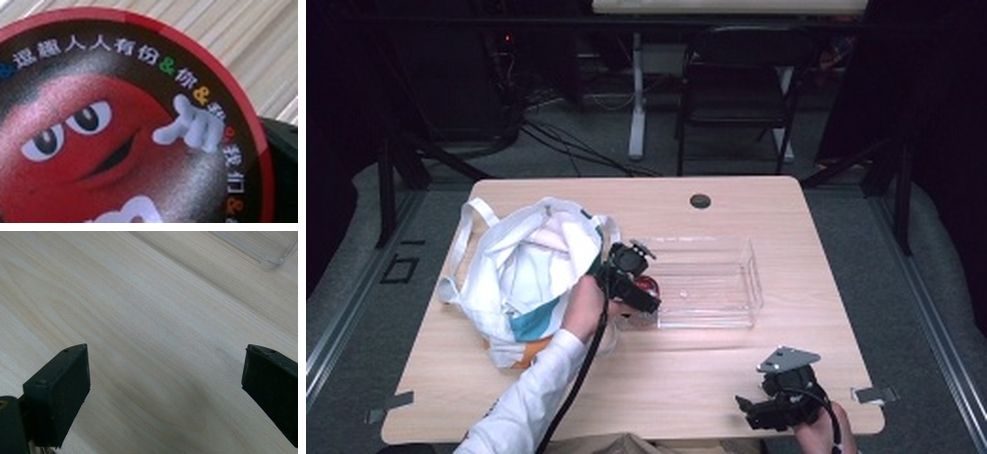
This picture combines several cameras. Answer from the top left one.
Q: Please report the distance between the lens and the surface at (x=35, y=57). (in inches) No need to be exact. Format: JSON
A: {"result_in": 3}
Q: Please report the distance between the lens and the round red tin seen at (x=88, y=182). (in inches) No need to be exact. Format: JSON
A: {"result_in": 3}
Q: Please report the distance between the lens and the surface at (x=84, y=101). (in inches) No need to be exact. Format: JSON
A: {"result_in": 3}
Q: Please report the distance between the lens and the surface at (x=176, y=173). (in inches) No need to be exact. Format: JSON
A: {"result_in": 3}
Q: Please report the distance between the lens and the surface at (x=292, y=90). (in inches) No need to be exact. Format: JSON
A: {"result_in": 7}
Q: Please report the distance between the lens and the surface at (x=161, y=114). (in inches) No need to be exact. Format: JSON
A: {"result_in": 3}
